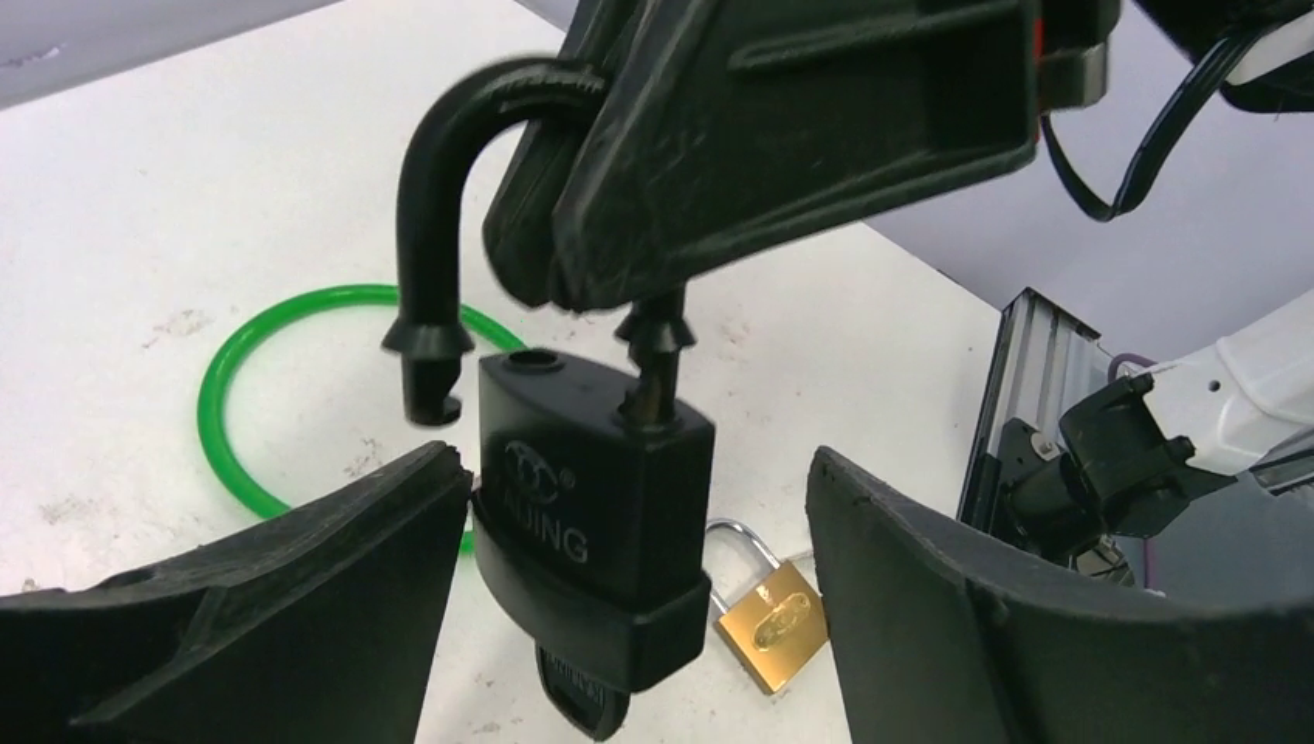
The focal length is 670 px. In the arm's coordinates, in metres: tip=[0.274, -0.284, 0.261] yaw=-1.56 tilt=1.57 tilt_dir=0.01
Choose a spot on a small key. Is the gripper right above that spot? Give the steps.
Small key: pixel (591, 704)
Going straight down, the gripper lands at: (630, 456)
Error right in the picture ≈ -0.004 m
Error up in the picture ≈ -0.049 m
Picture right, in the arm's axes = (cos(yaw), sin(yaw)) = (cos(-1.56), sin(-1.56)) = (0.011, -1.000)
Picture up, in the arm's axes = (-sin(yaw), cos(yaw)) = (1.000, 0.011)
Move = error right · picture right + error up · picture up = -0.004 · (0.011, -1.000) + (-0.049) · (1.000, 0.011) = (-0.049, 0.003) m
Target = tip + move = (0.274, -0.284) + (-0.049, 0.003) = (0.225, -0.281) m
Distance to move = √((-0.049)² + 0.003²) = 0.049 m
Lined up (within 0.02 m)? 0.049 ≥ 0.02, so no
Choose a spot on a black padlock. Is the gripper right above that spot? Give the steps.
Black padlock: pixel (591, 502)
Going straight down, the gripper lands at: (630, 456)
Error right in the picture ≈ -0.015 m
Error up in the picture ≈ -0.030 m
Picture right, in the arm's axes = (cos(yaw), sin(yaw)) = (cos(-1.56), sin(-1.56)) = (0.011, -1.000)
Picture up, in the arm's axes = (-sin(yaw), cos(yaw)) = (1.000, 0.011)
Move = error right · picture right + error up · picture up = -0.015 · (0.011, -1.000) + (-0.030) · (1.000, 0.011) = (-0.030, 0.015) m
Target = tip + move = (0.274, -0.284) + (-0.030, 0.015) = (0.244, -0.269) m
Distance to move = √((-0.030)² + 0.015²) = 0.034 m
Lined up (within 0.02 m)? 0.034 ≥ 0.02, so no
